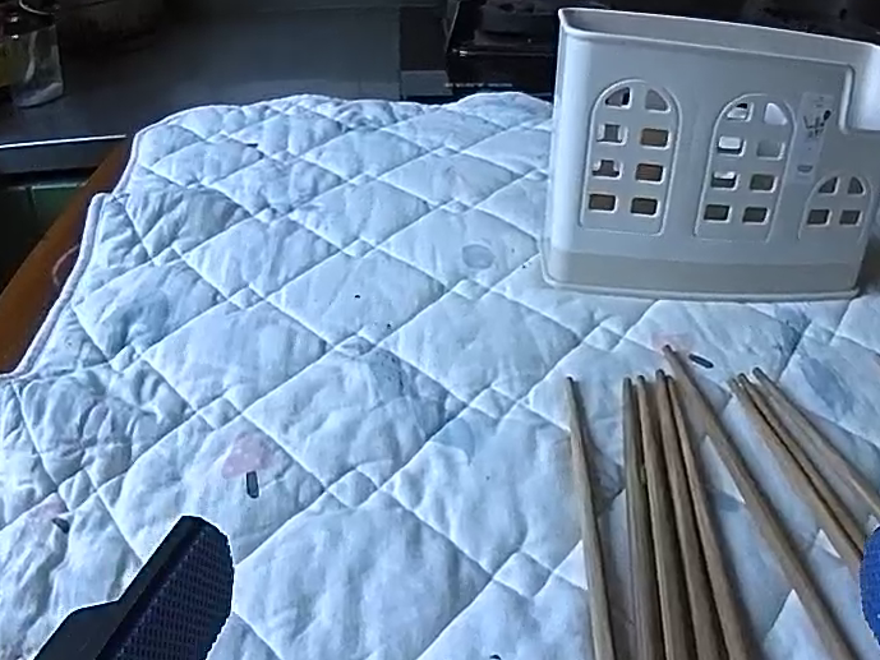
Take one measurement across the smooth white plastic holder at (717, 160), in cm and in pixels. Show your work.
True size ≈ 15.8 cm
Opposite edges: (712, 298), (734, 23)
Size in the image = √((734 - 712)² + (298 - 23)²) = 276 px
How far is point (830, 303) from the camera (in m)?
0.449
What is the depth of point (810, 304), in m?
0.447
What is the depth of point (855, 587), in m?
0.270
